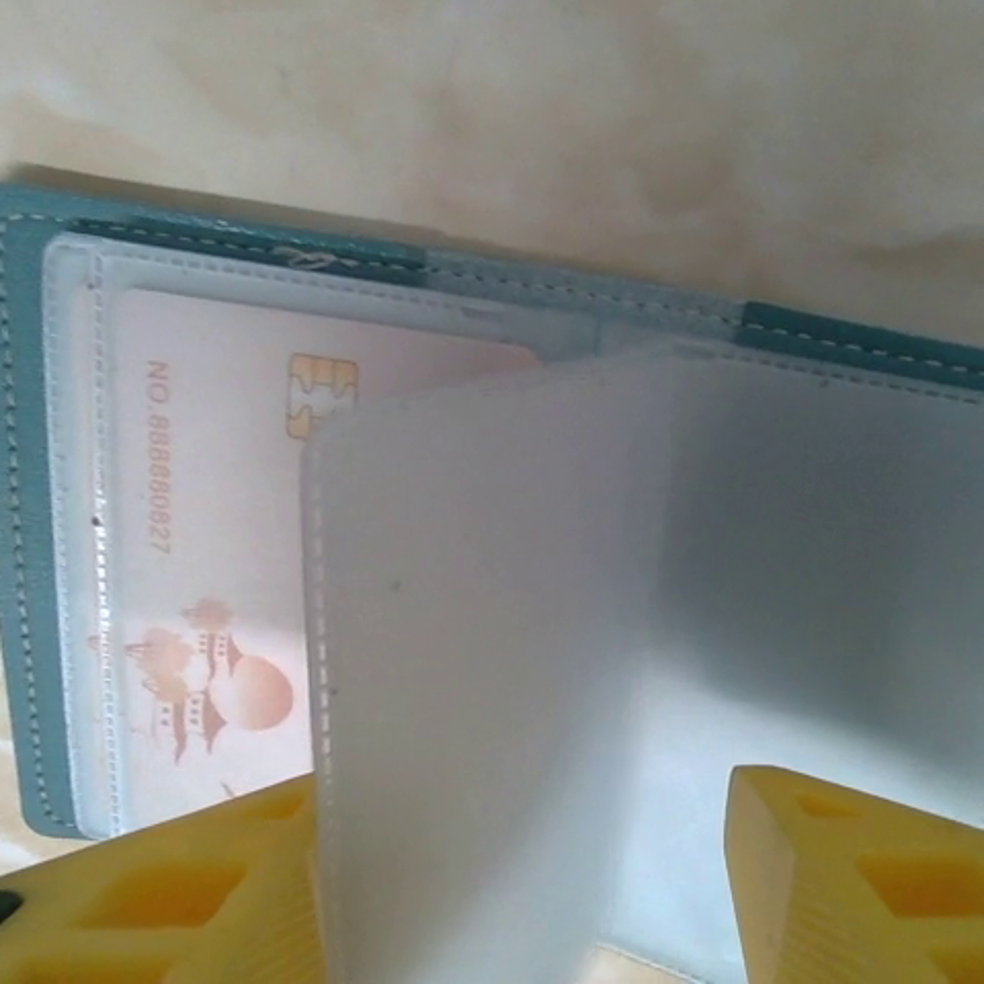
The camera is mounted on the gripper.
**The gripper must shift which way to line up with the pale credit card located at (197, 513), left or right?**
left

